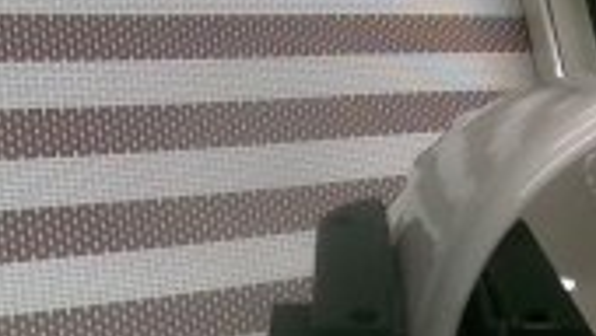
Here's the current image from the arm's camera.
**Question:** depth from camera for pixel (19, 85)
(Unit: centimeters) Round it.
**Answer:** 18 cm

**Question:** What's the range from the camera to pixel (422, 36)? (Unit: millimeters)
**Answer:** 213 mm

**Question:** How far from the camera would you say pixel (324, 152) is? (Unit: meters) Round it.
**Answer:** 0.19 m

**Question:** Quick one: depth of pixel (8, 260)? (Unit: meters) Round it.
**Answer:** 0.17 m

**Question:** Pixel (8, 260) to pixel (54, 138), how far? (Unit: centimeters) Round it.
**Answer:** 3 cm

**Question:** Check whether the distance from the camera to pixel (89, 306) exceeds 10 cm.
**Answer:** yes

